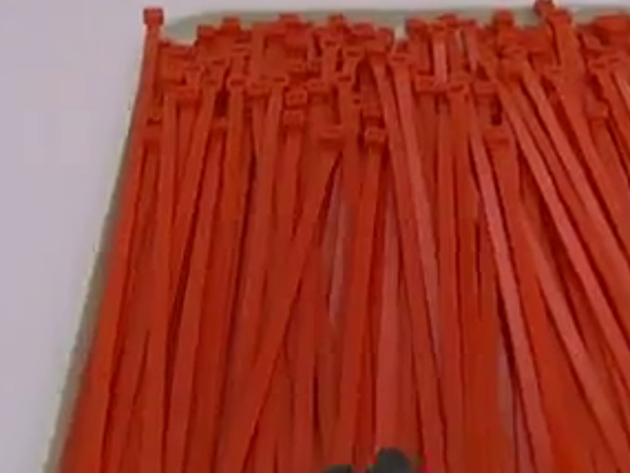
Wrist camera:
point x=18, y=436 z distance from camera (inches) = 10.5
Euclidean point x=231, y=443–point x=399, y=29 (inches) = 9.3
point x=164, y=215 depth from viewpoint (inches) = 12.6
